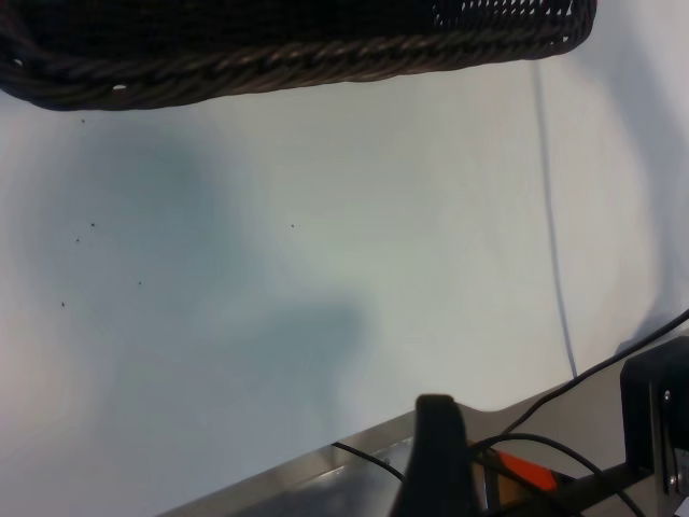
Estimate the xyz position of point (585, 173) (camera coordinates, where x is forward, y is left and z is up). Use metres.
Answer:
(0.349, -0.146, 0.044)

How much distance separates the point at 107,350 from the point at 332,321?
0.099m

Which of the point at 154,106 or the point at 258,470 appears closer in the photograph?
the point at 154,106

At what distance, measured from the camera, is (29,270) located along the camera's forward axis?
0.202 m

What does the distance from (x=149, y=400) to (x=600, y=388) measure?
0.945 feet

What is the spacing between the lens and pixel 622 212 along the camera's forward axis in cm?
37.1

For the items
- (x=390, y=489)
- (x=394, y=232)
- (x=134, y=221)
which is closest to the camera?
(x=134, y=221)

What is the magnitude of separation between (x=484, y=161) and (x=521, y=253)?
0.201 ft

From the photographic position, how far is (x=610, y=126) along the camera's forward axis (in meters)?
0.358

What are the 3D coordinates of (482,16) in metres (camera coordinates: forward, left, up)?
(0.285, -0.067, 0.116)

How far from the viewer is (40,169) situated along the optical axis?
7.91 inches

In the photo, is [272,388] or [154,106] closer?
[154,106]

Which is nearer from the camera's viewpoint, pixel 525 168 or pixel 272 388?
pixel 272 388

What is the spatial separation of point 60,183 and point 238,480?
0.481 ft

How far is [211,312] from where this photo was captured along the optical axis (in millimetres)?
237

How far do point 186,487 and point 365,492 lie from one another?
17.2 cm

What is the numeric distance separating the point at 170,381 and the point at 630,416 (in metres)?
0.267

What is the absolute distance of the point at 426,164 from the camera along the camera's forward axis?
0.287 m

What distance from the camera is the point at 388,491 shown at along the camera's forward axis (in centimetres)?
38.5

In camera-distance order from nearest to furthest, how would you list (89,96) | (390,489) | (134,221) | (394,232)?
(89,96) < (134,221) < (394,232) < (390,489)

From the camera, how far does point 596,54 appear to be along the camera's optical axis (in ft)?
1.132

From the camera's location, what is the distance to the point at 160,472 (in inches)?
9.14

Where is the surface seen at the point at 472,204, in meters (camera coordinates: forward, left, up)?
(0.305, -0.066, 0.022)
